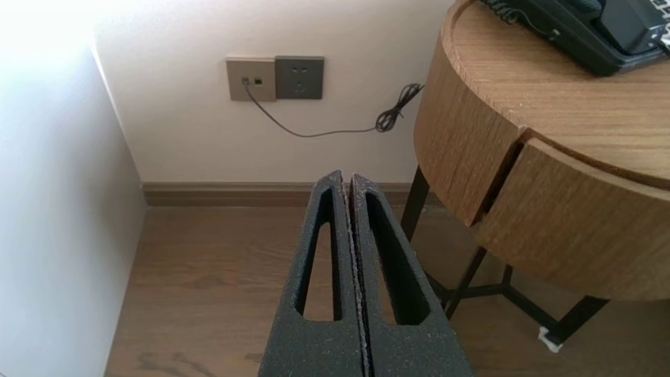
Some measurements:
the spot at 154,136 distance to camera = 91.7 centimeters
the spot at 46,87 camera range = 61.6 centimeters
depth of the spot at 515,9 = 54.3 centimeters
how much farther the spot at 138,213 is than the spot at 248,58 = 20.7 centimeters
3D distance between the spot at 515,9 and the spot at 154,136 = 70.9 centimeters
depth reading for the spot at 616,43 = 47.2 centimeters
